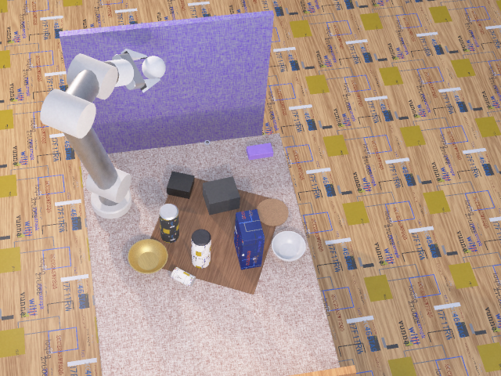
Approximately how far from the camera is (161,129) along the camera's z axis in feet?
9.96

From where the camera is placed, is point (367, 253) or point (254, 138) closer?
point (254, 138)

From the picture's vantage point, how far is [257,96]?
2987mm

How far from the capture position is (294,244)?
254.3 cm

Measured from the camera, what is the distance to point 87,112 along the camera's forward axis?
2060 millimetres

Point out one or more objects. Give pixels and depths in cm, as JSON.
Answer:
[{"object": "box", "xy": [221, 195], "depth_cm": 255.5}, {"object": "ball", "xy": [153, 67], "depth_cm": 246.4}]

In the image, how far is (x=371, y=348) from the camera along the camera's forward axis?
333.3 cm

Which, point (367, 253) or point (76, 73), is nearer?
point (76, 73)

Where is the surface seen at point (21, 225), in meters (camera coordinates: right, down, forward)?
(-0.921, 0.150, 3.556)

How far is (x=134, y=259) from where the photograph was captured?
2.48 meters

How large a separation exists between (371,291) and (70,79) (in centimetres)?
170.1

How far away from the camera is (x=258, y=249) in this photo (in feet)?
7.92

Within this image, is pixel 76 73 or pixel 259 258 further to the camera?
pixel 259 258

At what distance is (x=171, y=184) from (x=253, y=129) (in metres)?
0.62

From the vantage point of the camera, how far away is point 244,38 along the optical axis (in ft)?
8.99

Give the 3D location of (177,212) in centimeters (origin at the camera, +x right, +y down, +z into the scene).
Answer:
(-20.1, 6.8, 243.0)

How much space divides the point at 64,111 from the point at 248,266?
732mm

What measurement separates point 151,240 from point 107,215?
0.16 meters
